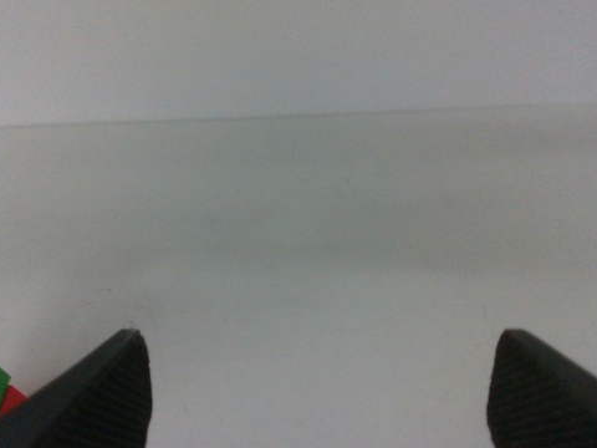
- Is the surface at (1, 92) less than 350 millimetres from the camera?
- no
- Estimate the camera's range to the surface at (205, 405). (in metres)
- 0.404 metres
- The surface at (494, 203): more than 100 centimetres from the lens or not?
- no
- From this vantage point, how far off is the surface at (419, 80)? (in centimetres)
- 54.7 centimetres
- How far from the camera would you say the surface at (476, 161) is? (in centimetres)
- 53.6 centimetres
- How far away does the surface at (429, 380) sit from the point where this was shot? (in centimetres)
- 40.1 centimetres
